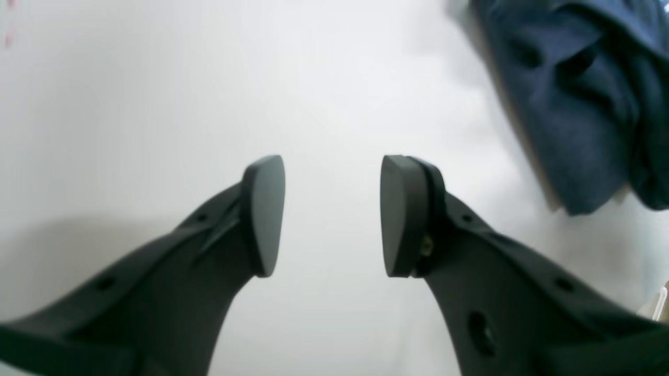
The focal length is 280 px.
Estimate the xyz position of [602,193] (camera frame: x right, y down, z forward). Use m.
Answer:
(0.214, 0.002, 0.228)

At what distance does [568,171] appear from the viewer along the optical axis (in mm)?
223

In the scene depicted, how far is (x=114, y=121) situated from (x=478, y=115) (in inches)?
10.09

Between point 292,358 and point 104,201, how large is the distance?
160mm

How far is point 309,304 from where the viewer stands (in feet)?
0.650

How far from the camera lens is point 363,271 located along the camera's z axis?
20.5cm

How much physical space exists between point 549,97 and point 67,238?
35.2 cm

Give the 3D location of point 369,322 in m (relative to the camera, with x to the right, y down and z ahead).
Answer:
(0.021, 0.095, 0.205)

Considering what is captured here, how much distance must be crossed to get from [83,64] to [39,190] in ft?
0.272

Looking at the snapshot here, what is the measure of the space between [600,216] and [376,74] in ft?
0.761

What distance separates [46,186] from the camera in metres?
0.172

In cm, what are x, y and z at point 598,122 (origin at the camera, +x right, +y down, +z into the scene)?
(20.9, -5.5, 22.7)

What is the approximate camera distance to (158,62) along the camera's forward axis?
18.4 centimetres

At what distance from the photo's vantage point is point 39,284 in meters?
0.170

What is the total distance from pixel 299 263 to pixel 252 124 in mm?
101

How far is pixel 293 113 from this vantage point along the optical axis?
0.652 ft

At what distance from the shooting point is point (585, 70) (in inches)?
8.59

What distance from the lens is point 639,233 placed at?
25.5 centimetres
